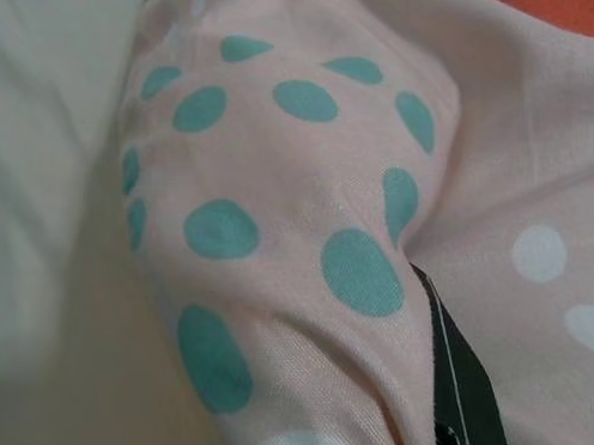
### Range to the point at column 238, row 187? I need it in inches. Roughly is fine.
3

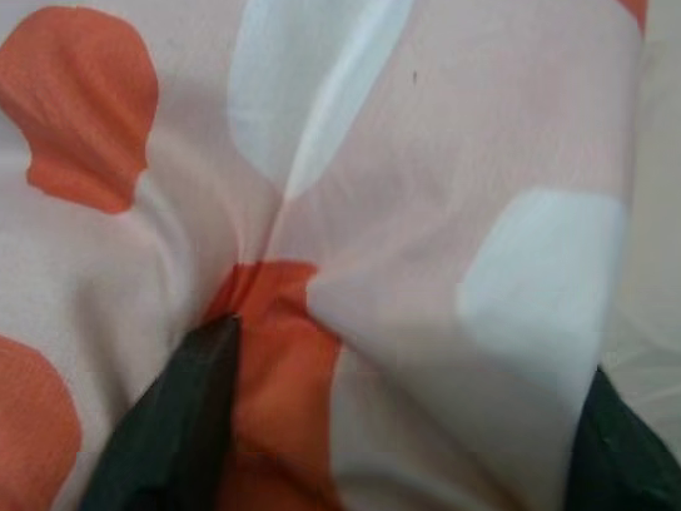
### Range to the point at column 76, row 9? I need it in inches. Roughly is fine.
4

